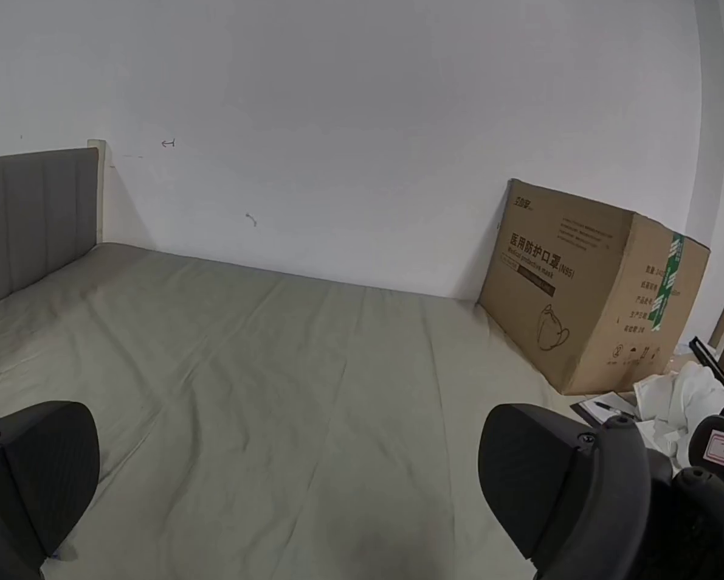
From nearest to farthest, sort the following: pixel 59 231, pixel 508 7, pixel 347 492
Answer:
pixel 347 492
pixel 59 231
pixel 508 7

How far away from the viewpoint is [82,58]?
76.0 cm

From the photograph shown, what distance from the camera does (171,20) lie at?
0.791m

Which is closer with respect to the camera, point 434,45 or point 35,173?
point 35,173

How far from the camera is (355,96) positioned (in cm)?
101.6

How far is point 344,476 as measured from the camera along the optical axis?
0.487 meters

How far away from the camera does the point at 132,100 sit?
877 millimetres

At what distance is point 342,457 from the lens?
519 millimetres

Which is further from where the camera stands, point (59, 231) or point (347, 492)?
point (59, 231)

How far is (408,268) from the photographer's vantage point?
1.283m

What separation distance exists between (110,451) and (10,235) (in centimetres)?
63.9

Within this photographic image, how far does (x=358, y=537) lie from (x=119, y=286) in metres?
0.830

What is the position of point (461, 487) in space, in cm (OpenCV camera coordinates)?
(17.5, 32.4, 51.0)

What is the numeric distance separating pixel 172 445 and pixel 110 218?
1013 millimetres

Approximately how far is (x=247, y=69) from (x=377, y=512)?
1202mm

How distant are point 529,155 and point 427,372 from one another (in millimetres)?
923

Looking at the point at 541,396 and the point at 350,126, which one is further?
the point at 350,126

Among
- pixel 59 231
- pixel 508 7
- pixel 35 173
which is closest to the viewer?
pixel 35 173

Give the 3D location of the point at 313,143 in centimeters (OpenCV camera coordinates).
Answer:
(-14.8, -47.9, 105.6)

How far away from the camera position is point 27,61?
2.251 ft

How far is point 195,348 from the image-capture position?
66.3cm

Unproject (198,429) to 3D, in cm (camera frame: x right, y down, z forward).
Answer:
(-24.5, 23.0, 48.0)

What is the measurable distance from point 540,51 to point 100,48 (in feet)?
5.460
